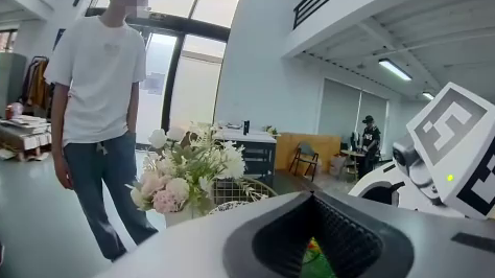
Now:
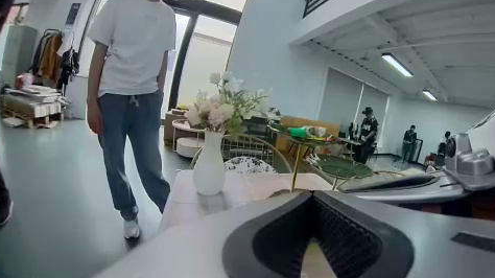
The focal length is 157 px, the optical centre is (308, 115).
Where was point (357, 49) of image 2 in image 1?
[352, 57]
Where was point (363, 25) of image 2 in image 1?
[357, 32]
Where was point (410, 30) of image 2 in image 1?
[406, 33]
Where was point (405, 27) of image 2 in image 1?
[401, 30]
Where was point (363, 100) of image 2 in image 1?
[363, 109]
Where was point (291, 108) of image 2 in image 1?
[289, 124]
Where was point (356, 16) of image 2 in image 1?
[349, 23]
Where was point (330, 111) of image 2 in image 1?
[329, 123]
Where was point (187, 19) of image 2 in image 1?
[174, 39]
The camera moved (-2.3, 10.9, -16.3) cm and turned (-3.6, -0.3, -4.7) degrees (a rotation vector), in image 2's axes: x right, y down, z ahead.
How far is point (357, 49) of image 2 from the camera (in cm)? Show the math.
Match in image 1: (352, 57)
Lens distortion: small
Corrected for the turn = (352, 57) rotated by (3.6, 0.3, 4.7) degrees = (359, 49)
Disparity in x = 359 - 357 = 2 px, too small to triangulate
Estimated depth ≈ 354.8 cm
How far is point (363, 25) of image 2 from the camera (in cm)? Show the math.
Match in image 1: (357, 32)
Lens distortion: too large to triangulate
Estimated depth ≈ 250.8 cm
